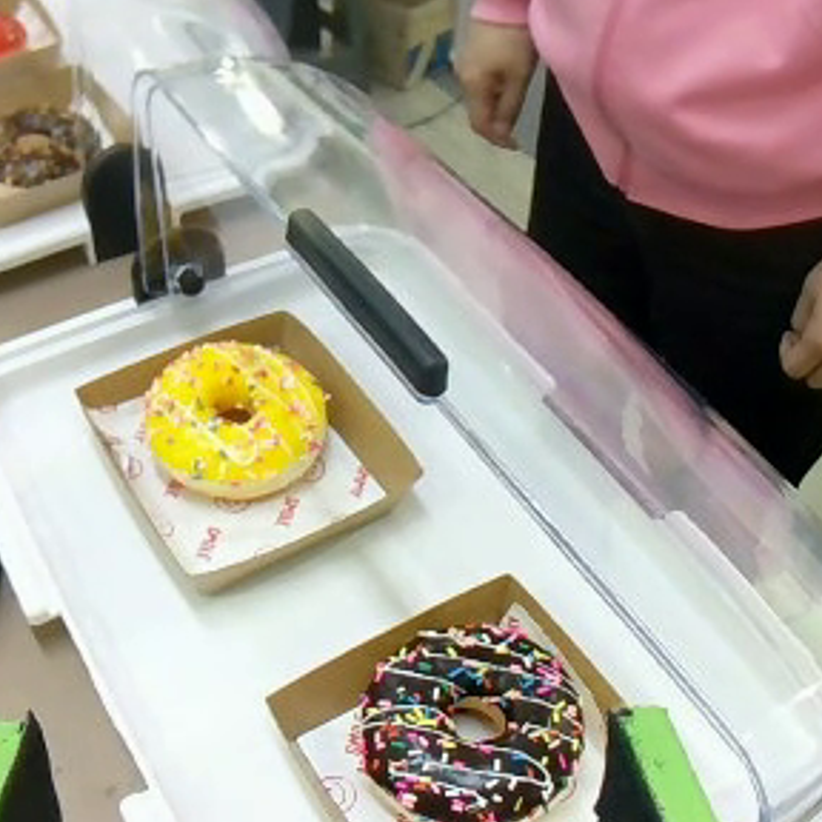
**Question:** In terms of the image's left and right, which way does the chocolate donut at <32, 146> go to reach the yellow donut at <235, 415>?
a: left b: right
**Answer:** b

**Question:** Based on the photo, is the yellow donut at <235, 415> too wide to grip with fingers that open to 20 cm?
a: No b: Yes
**Answer:** a

**Question:** Within the camera frame, is the chocolate donut at <32, 146> situated up or down from the yellow donut at <235, 415>?
a: down b: up
**Answer:** b

